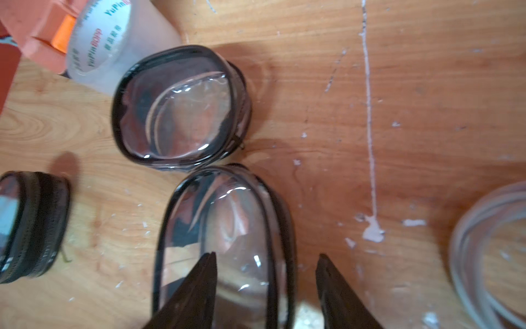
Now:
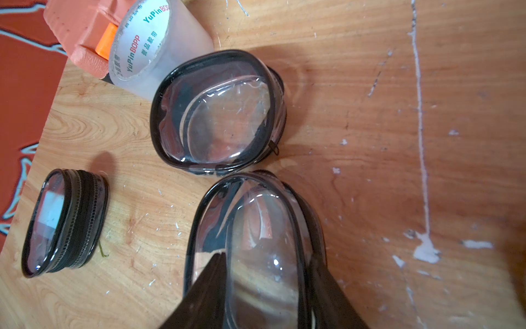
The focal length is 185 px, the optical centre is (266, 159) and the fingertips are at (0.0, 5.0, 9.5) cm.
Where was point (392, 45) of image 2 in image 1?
[346, 45]
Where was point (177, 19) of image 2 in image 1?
[139, 13]
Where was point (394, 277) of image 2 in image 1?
[346, 258]
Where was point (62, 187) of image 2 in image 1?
[15, 190]
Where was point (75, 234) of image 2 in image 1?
[32, 240]
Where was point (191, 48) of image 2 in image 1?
[155, 44]
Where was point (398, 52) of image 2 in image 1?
[351, 51]
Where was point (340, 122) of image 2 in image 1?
[300, 117]
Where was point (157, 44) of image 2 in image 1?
[119, 38]
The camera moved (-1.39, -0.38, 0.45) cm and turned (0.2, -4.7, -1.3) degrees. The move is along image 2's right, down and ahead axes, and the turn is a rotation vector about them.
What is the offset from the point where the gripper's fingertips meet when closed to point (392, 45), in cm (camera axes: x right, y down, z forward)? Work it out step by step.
Match in image 1: (346, 45)
Lens distortion: small
With the camera's turn undone = (346, 45) rotated by (-0.2, 4.7, 1.3) degrees = (367, 43)
Shift in x = 367 - 392 = -25 px
Pixels from centre = 367 - 266 = 101 px
Depth = (focal length * move right - pixels from centre * move ahead) / shift = (185 * (-1.39) - 101 * 0.45) / (-25) = (-257.15 - 45.45) / (-25) = -302.6 / (-25) = 12.1 cm
Right of the camera: about 8.3 cm
Down from the camera: about -7.0 cm
Offset = (right, down, depth) - fingertips = (8.3, -7.0, 12.1) - (0.0, 5.0, 9.5) = (8.3, -12.0, 2.6) cm
Between the fingers? no
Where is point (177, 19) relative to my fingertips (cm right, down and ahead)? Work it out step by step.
Match in image 1: (139, 13)
Lens distortion: small, but non-square pixels can throw off triangulation
Depth: about 15.0 cm
Right of the camera: about -7.2 cm
Down from the camera: about -10.6 cm
Offset = (right, down, depth) - fingertips = (-7.2, -10.6, 15.0) - (0.0, 5.0, 9.5) = (-7.2, -15.6, 5.5) cm
Between the fingers? no
